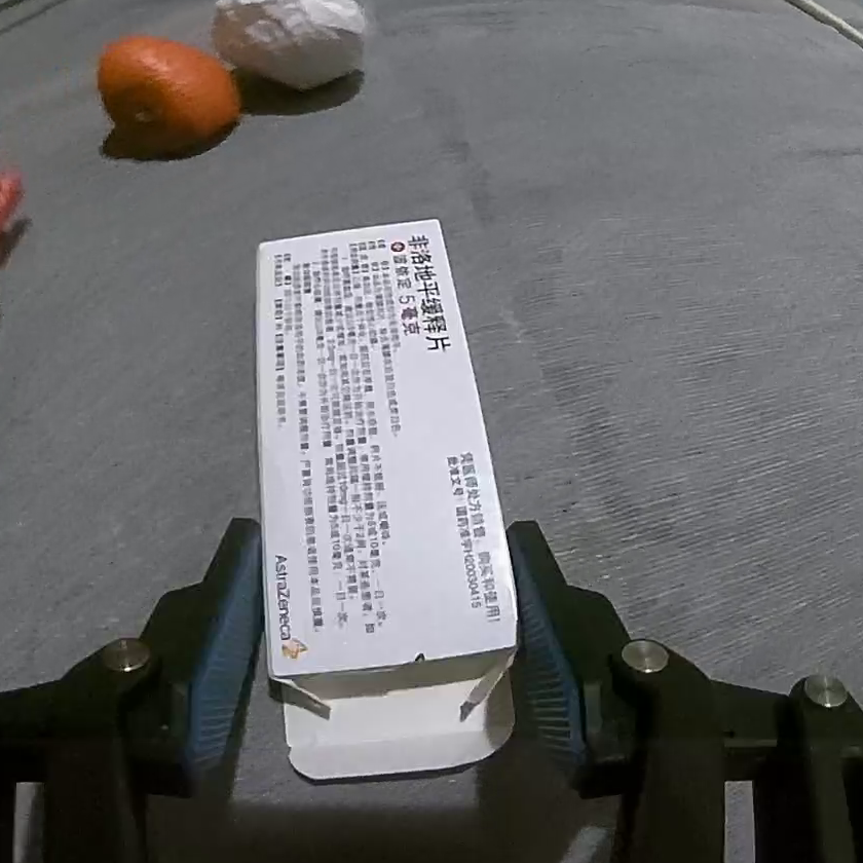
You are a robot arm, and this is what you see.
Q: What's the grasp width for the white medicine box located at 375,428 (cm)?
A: 4.3
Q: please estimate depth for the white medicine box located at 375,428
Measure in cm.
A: 12.0
